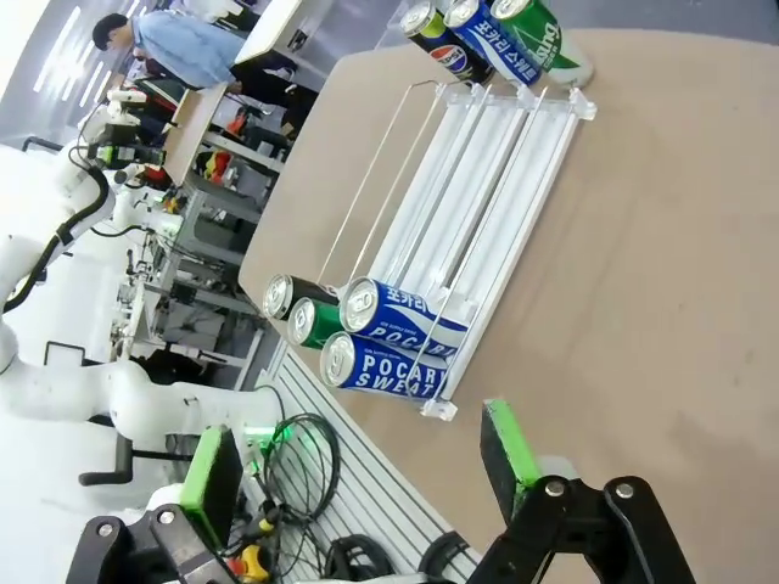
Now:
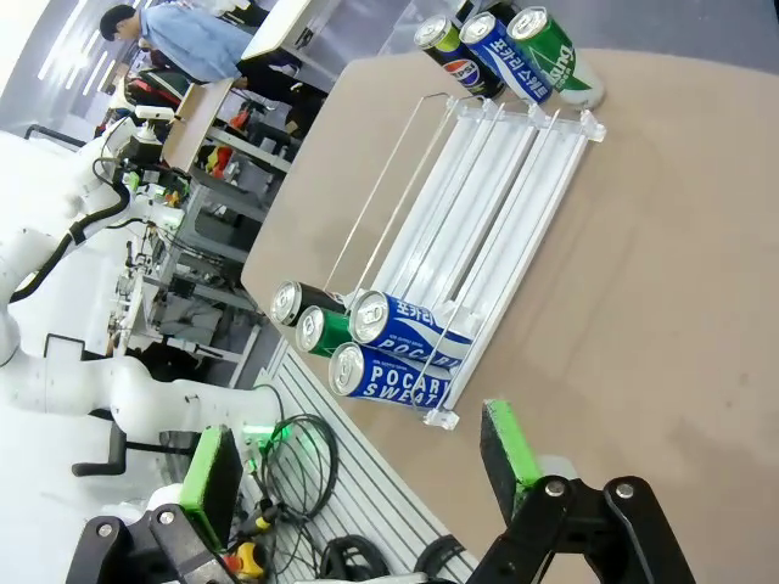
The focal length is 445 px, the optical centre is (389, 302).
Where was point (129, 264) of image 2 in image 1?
[130, 272]
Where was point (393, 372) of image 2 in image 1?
[386, 362]
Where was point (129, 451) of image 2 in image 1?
[136, 460]
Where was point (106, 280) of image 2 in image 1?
[107, 289]
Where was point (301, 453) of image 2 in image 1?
[303, 453]
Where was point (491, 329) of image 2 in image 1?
[486, 315]
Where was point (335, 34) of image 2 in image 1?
[328, 35]
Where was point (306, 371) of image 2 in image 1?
[305, 370]
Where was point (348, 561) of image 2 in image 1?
[353, 561]
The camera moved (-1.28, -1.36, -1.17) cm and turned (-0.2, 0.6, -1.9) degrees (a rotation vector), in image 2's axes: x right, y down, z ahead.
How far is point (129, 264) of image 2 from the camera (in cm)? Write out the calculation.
In image 1: (130, 272)
Lens distortion: too large to triangulate
Depth by eye ~ 241.4 cm
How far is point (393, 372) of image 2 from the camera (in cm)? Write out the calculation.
In image 1: (386, 362)
Lens distortion: small
Without the rotation = (386, 362) rotated by (0.2, -0.6, 1.9) degrees = (379, 360)
Shift in x = 379 - 393 = -14 px
Pixels from centre = 379 - 389 = -10 px
Depth = (focal length * move right - pixels from centre * move ahead) / shift = (445 * (-1.28) - (-10) * (-1.17)) / (-14) = (-569.6 - 11.7) / (-14) = -581.3 / (-14) = 41.5 cm
